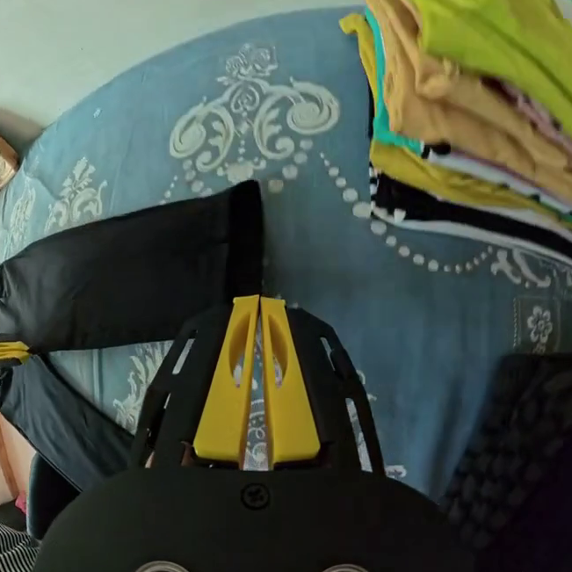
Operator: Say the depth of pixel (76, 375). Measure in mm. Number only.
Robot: 345
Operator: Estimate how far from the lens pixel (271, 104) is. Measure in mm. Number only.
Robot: 329
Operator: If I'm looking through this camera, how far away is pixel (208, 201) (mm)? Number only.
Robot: 309
